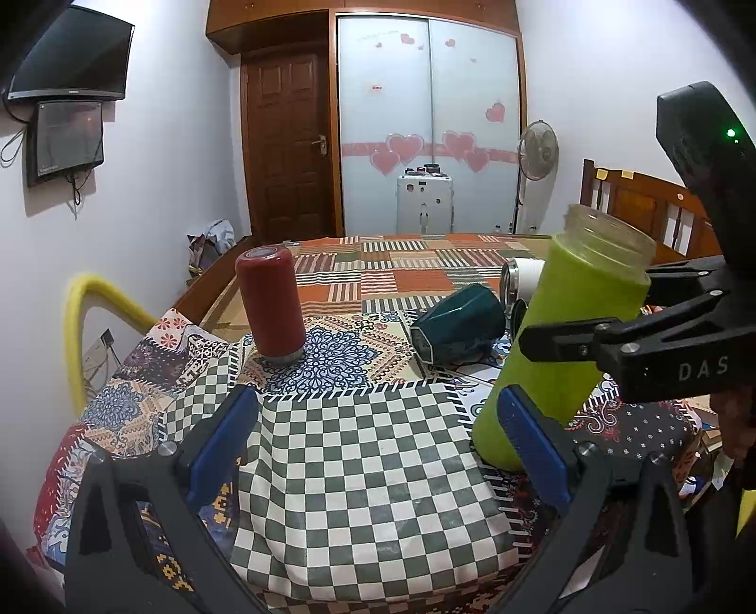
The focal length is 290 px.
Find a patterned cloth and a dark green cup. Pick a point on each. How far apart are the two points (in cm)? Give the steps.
Patterned cloth: pixel (369, 468), depth ≈ 19.6 cm
Dark green cup: pixel (456, 326), depth ≈ 27.6 cm
Difference across the image ≈ 13.2 cm
Depth difference = 27.6 - 19.6 = 8.0 cm
Distance = √(difference across the image² + depth difference²) = √(13.2² + 8.0²) = 15.4 cm
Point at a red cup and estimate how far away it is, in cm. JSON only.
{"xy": [272, 307], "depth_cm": 27.3}
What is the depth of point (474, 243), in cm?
131.1
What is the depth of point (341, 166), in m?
1.987
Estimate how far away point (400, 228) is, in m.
1.927
